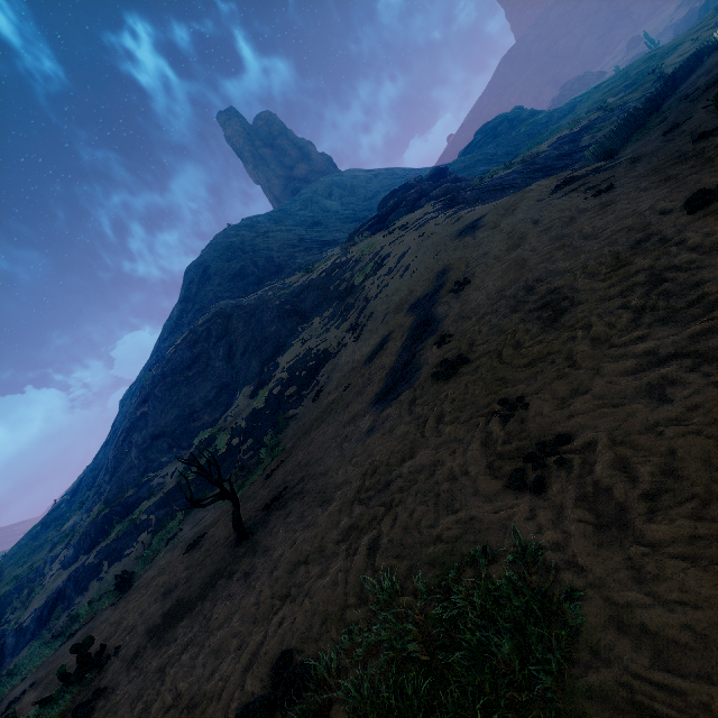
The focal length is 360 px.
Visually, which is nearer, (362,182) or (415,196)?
(415,196)

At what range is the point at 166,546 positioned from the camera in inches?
541

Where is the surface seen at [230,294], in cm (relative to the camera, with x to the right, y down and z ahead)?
(-1288, -647, 3600)

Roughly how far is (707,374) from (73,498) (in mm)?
47486

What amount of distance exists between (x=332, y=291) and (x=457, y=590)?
771 inches

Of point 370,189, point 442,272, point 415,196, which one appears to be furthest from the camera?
point 370,189

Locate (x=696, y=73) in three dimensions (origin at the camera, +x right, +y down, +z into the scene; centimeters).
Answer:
(2073, -1756, 2208)

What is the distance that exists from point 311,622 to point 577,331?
12.4ft

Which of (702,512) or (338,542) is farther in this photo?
(338,542)

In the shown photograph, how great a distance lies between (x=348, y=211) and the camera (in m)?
59.3

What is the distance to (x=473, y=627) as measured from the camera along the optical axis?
1.73 metres

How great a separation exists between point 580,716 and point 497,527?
1100 mm

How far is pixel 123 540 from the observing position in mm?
17203

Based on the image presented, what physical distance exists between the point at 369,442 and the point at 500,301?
3.63m

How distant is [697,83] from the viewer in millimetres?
16781

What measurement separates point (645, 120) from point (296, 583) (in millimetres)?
27039

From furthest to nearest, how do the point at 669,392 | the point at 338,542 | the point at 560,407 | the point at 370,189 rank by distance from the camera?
1. the point at 370,189
2. the point at 338,542
3. the point at 560,407
4. the point at 669,392

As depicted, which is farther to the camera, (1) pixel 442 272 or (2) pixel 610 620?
(1) pixel 442 272

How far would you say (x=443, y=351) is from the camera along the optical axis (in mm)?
6953

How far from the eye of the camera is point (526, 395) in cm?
355

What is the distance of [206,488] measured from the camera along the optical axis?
16.1 meters

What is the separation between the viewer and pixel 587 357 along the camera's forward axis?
3.29m

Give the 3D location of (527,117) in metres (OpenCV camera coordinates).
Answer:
(27.23, -39.00, 57.91)
